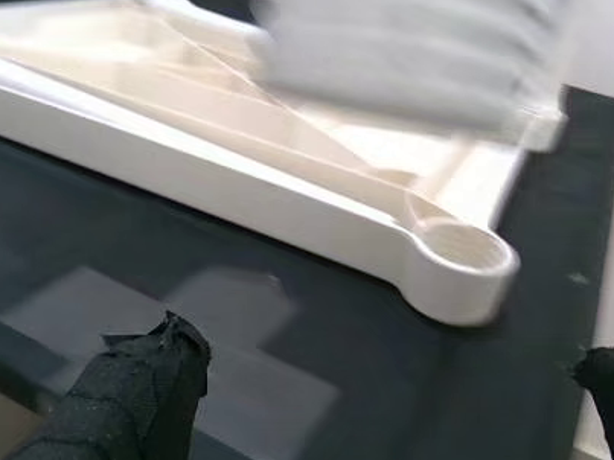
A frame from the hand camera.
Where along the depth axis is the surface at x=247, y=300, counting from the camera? around 32.3 centimetres
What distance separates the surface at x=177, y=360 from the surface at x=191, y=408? around 1.0 centimetres
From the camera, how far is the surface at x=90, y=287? around 32.4 centimetres
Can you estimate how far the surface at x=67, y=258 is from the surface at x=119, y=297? around 4.8 centimetres
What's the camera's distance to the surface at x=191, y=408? around 9.3 centimetres
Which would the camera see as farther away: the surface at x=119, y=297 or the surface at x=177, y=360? the surface at x=119, y=297
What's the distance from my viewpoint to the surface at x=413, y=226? around 33.8 centimetres
